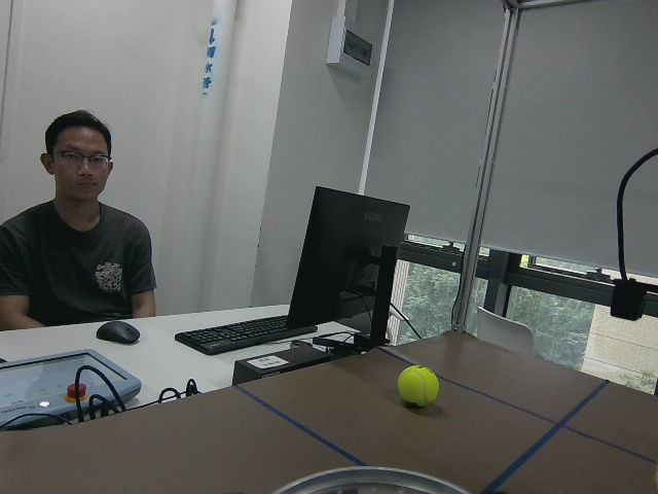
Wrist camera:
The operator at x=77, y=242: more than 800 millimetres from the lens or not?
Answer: Yes
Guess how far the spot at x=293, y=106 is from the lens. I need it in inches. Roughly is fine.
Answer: 94 inches
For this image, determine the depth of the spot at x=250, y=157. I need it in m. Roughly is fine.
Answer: 2.40 metres
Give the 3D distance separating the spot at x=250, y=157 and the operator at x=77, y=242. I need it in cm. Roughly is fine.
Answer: 109 centimetres
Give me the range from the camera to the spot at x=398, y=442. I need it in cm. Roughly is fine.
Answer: 70 centimetres
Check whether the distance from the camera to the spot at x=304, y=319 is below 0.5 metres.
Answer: No
